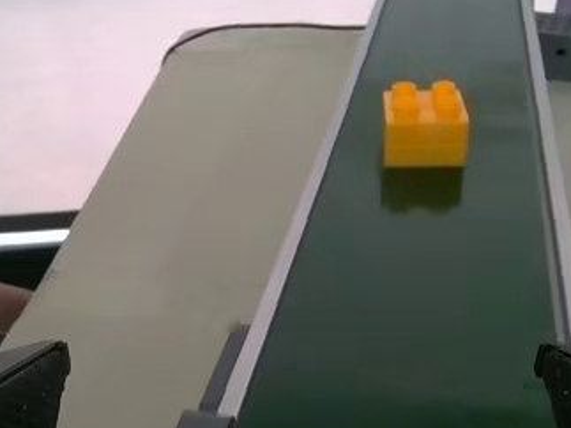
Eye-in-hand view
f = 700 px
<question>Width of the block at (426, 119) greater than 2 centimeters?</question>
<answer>yes</answer>
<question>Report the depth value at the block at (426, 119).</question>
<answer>~26.3 centimeters</answer>
